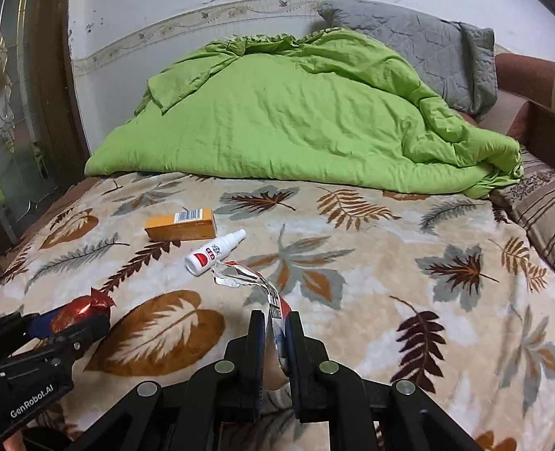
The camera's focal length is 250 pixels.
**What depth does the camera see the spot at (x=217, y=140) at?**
Roughly 569 millimetres.

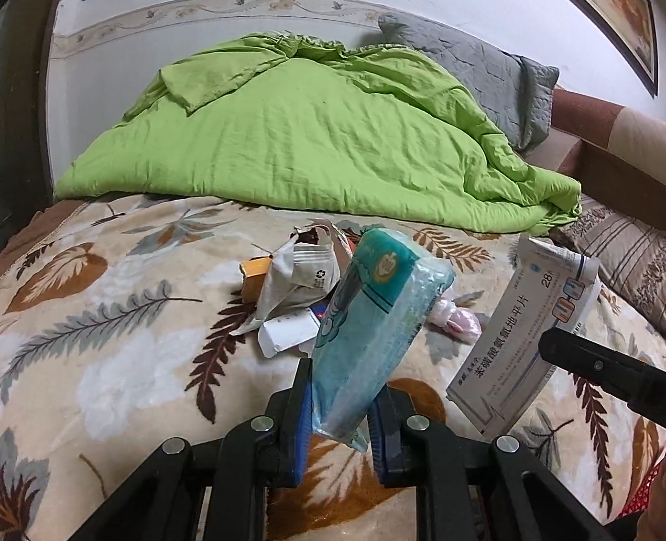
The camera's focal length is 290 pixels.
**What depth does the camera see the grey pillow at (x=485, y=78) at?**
Roughly 705 millimetres.

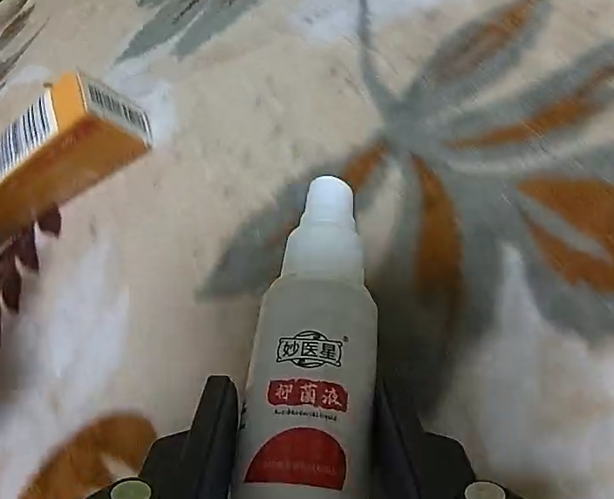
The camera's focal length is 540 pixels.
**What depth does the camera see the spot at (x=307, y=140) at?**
Roughly 180 millimetres.

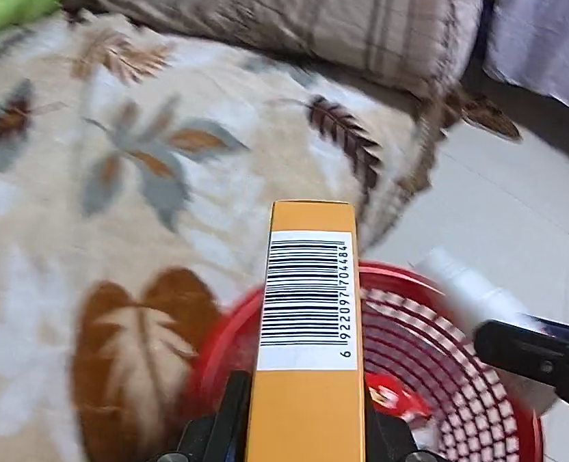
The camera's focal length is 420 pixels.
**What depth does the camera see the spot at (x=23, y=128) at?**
Roughly 332 millimetres.

